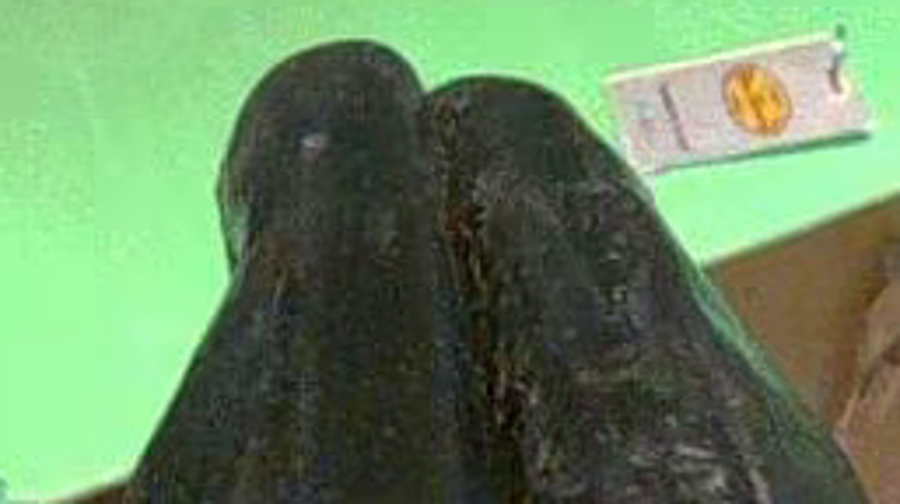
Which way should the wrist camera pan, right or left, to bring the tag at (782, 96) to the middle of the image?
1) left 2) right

2

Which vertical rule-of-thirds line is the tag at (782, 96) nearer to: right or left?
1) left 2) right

2

